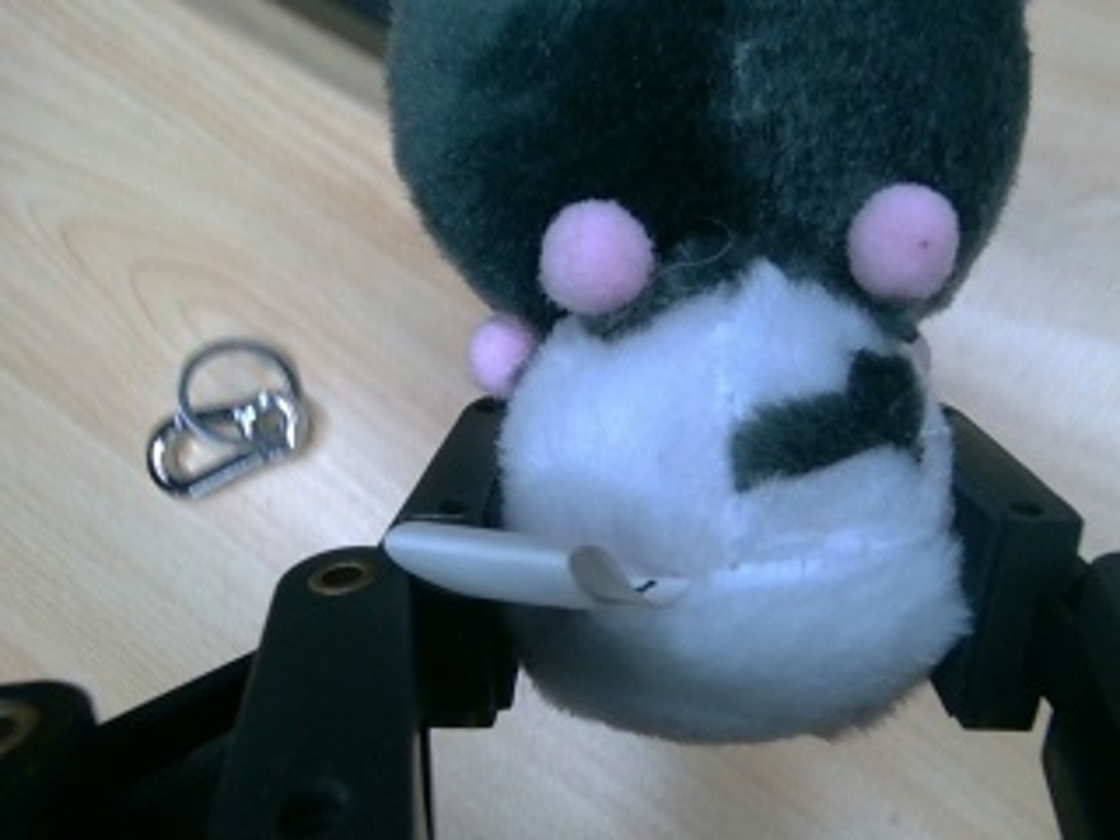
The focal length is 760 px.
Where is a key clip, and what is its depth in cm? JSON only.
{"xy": [250, 428], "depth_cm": 21.1}
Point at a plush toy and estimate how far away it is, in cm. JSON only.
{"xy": [708, 173], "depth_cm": 6.4}
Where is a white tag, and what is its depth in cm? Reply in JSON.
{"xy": [449, 551], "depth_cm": 6.8}
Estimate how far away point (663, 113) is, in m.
0.063
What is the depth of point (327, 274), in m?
0.218
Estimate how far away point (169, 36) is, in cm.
23.6
